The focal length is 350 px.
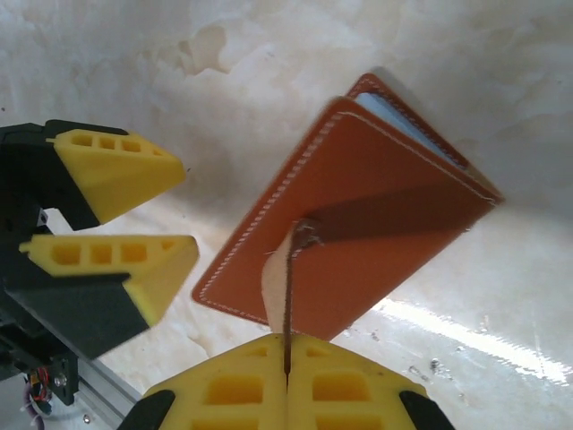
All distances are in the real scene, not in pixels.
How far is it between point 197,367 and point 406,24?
148 mm

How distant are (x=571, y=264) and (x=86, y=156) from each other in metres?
0.216

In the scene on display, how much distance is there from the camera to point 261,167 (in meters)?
0.196

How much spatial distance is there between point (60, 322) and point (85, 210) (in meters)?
0.087

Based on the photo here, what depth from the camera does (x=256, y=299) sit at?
0.144 meters

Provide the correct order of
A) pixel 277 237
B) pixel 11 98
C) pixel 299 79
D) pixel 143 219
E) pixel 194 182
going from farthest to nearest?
pixel 11 98, pixel 143 219, pixel 194 182, pixel 299 79, pixel 277 237

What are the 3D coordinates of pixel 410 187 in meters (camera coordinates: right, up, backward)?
(0.038, 0.010, -0.109)

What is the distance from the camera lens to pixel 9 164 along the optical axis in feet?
0.537

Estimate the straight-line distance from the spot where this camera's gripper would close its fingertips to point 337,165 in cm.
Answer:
5.5

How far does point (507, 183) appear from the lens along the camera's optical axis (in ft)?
0.436

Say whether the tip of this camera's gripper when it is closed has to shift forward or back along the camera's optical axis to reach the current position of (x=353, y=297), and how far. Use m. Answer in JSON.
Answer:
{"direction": "forward", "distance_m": 0.048}

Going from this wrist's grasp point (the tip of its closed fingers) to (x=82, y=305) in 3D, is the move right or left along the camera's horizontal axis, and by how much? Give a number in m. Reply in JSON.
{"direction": "left", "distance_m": 0.076}

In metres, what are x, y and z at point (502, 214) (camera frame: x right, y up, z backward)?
(0.084, 0.002, -0.135)

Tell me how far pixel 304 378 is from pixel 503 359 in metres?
0.117

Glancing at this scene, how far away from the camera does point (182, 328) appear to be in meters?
0.258

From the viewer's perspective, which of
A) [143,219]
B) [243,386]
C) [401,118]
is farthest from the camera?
[143,219]

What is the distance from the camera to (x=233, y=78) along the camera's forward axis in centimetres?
19.7

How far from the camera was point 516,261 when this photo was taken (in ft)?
0.443

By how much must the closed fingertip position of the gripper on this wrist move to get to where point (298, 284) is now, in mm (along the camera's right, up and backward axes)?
(4, 10, -41)

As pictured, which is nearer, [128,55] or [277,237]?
[277,237]

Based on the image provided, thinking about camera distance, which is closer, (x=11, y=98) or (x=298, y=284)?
(x=298, y=284)

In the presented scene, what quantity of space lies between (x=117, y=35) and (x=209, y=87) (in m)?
0.100

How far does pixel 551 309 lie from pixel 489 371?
37 mm

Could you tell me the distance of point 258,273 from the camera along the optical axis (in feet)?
0.441

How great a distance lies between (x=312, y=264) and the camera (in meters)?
0.128

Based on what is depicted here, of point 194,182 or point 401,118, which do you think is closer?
point 401,118

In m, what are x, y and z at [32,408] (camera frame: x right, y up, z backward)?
(-0.328, -0.244, -0.450)
